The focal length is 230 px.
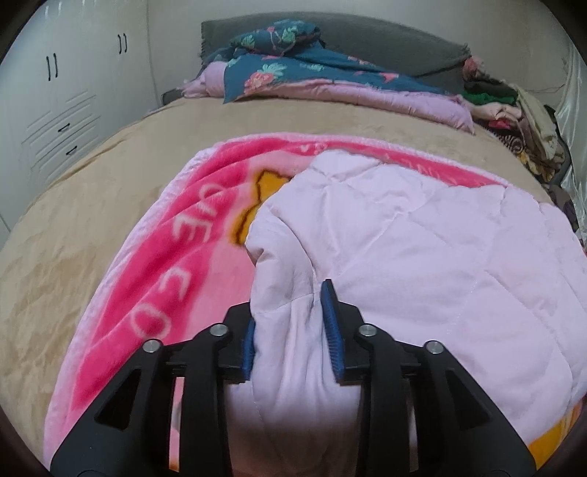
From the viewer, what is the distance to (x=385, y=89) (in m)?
0.818

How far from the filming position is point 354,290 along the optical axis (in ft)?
0.428

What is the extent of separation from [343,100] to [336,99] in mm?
30

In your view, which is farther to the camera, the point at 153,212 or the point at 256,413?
the point at 153,212

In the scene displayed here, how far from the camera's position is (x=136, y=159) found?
0.485m

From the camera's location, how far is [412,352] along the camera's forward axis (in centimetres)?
6.9

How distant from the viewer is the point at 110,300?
183mm

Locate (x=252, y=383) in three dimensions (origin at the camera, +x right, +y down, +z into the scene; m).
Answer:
(-0.016, 0.057, 0.071)

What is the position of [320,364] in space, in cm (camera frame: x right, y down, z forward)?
(1.1, 5.6, 8.4)

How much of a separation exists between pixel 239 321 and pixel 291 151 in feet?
1.147

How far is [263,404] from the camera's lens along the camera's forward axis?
0.227ft

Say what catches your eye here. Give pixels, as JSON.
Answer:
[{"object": "grey headboard", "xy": [385, 40]}]

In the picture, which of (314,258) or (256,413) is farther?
(314,258)

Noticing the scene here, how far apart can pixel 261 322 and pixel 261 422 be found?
0.148 feet

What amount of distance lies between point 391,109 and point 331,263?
0.950 meters

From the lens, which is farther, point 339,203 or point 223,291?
point 223,291

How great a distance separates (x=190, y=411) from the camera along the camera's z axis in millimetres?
41

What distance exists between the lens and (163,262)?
0.221 meters
